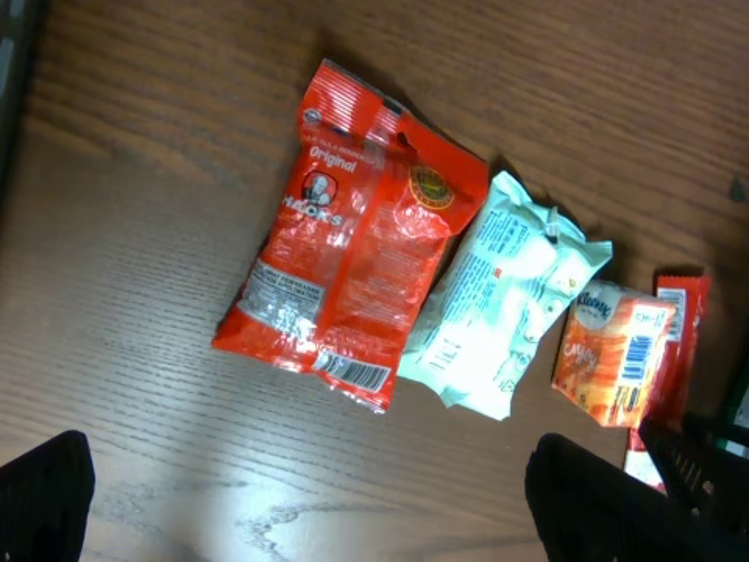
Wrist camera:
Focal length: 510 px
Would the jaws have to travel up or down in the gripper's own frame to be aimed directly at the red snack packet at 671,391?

Move the gripper down.

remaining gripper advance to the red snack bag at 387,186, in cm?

18.2 centimetres along the approach axis.

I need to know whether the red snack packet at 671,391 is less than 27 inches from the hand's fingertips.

Yes

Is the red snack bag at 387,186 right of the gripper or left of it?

right

